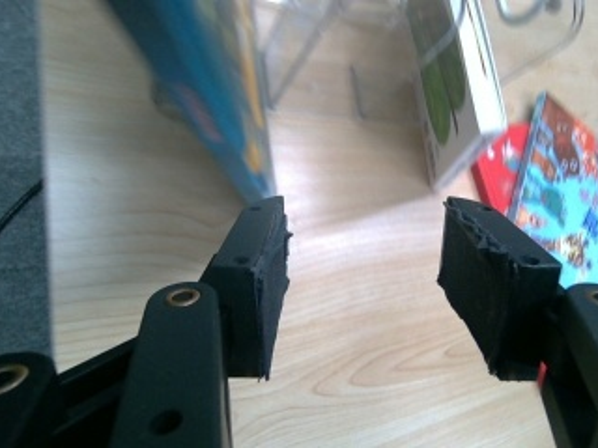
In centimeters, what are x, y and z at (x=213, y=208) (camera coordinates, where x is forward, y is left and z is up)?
(27.3, 5.6, 1.1)

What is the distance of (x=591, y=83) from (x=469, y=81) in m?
0.398

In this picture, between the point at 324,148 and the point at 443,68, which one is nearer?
the point at 443,68

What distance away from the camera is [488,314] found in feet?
0.264

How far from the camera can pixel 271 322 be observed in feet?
0.290

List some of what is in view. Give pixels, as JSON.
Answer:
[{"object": "blue book", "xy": [210, 92]}]

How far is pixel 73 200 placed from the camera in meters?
0.244

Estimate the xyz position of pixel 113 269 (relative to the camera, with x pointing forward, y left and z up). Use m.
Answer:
(0.244, 0.108, -0.027)

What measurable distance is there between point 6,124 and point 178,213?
77.7 centimetres

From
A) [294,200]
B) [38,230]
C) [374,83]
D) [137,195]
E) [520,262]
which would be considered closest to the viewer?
[520,262]

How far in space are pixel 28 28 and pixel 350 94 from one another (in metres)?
0.877

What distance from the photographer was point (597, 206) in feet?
1.327

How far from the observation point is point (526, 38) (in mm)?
275

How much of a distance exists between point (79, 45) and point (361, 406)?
0.302 metres

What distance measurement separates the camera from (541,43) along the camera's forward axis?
0.871 feet

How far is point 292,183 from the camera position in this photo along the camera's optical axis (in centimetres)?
29.9

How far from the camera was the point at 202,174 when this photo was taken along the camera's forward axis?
27.5 cm

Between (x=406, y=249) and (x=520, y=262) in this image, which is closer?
(x=520, y=262)
